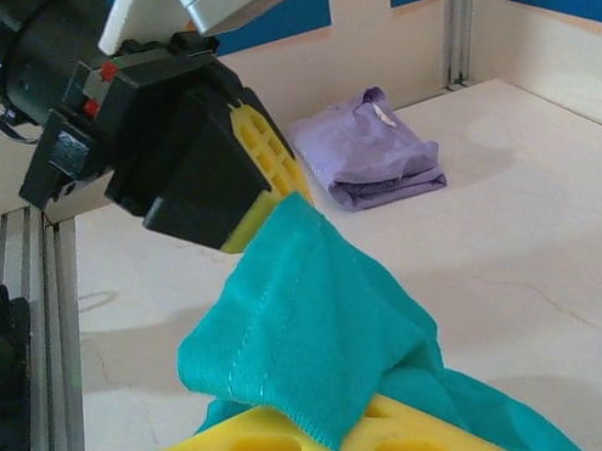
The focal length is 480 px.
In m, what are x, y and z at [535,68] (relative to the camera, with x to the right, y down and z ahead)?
(0.359, -0.240, 0.712)

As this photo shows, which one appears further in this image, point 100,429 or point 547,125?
point 547,125

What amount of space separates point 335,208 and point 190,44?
1.256 feet

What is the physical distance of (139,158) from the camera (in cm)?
19.3

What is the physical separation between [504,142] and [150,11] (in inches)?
22.26

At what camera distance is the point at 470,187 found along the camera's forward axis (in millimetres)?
569

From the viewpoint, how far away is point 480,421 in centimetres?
30.4

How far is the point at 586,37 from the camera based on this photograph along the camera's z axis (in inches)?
24.18

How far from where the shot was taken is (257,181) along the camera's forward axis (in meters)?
0.184

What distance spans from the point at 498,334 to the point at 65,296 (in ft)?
1.474

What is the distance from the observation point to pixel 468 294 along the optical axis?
1.439 ft

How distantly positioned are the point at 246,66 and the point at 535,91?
44.8cm

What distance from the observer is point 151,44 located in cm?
19.3

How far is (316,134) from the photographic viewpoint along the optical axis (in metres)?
0.646

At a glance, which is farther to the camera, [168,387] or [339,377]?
[168,387]

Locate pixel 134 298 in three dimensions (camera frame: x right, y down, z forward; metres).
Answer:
(-0.175, 0.077, 0.514)

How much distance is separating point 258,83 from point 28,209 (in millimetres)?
375

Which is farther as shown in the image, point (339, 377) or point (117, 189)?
point (117, 189)

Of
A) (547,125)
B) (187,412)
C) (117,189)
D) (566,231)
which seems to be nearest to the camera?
(117,189)

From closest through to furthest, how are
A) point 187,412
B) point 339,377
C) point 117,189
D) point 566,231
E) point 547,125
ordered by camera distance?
1. point 339,377
2. point 117,189
3. point 187,412
4. point 566,231
5. point 547,125

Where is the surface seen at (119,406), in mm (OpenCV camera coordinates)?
(-153, 153, 408)

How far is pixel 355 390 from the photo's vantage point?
0.253 ft
